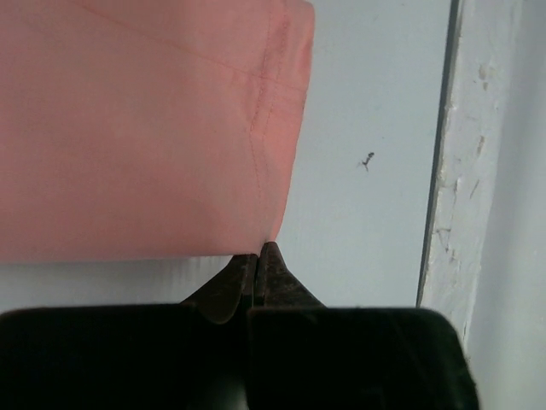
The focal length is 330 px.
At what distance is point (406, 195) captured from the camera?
0.810ft

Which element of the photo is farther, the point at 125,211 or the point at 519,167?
the point at 519,167

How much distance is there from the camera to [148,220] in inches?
5.79

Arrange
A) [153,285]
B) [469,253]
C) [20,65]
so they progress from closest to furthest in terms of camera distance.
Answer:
1. [20,65]
2. [153,285]
3. [469,253]

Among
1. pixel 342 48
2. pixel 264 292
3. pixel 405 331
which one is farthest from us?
pixel 342 48

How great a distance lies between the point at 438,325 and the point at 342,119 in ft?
0.600

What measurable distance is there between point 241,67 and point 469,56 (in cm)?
19.7

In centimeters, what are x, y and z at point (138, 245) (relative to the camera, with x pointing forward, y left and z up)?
(14.7, 6.1, -1.6)

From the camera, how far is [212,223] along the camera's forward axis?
0.163m

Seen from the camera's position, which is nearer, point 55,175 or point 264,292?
point 264,292

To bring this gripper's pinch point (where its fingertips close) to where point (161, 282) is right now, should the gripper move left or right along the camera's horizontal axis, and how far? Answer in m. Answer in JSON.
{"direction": "left", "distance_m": 0.049}

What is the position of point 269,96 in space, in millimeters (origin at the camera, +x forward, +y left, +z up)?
(170, 3, 58)

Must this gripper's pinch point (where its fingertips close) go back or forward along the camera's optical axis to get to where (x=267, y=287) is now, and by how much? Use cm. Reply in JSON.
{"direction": "back", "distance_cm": 5.8}

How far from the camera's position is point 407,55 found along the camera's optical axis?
0.223 metres

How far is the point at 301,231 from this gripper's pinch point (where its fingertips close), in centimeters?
5.5

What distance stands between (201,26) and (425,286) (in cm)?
25.3

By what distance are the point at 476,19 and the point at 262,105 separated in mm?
200

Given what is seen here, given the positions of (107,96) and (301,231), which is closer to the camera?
(107,96)

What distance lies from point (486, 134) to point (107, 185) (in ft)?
0.966

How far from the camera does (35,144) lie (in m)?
0.122

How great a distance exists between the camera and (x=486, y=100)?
274 millimetres

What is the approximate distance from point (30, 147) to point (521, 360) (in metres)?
0.584

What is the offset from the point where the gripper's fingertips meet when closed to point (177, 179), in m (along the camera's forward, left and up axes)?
(0.001, 0.038, 0.030)

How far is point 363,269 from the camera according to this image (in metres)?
0.236

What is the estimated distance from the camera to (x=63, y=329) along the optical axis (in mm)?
33

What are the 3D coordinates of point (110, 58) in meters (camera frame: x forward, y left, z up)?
(0.130, 0.065, 0.060)

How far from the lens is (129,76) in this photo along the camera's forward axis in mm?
135
